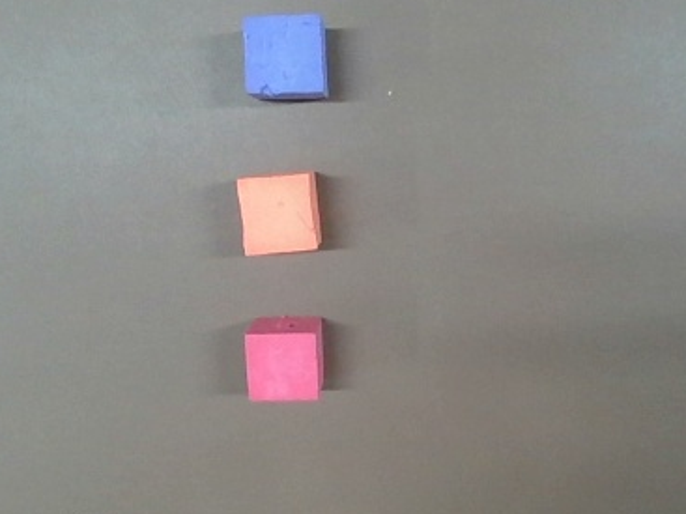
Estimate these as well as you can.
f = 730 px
Prompt: Find the depth of the pinkish-red cube at pixel (283, 361). I need it in millimetres. Digits only.
Response: 608

Prompt: Estimate, in the real 3D scene, the distance from the orange block at pixel (277, 214) to the purple-blue cube at pixel (286, 58). I need it in millimetres. Digits only.
Response: 121

Prompt: Looking at this photo, what's the depth of the orange block at pixel (277, 214) (millimetres)? Digits only.
Response: 588

Prompt: Identify whichever of the purple-blue cube at pixel (286, 58) and point (232, 414) lies farther from the camera.
Response: point (232, 414)

Prompt: Judging from the image, how far is point (159, 270) from the pinkish-red cube at pixel (283, 361) (millimetres)? Digits only.
Response: 146

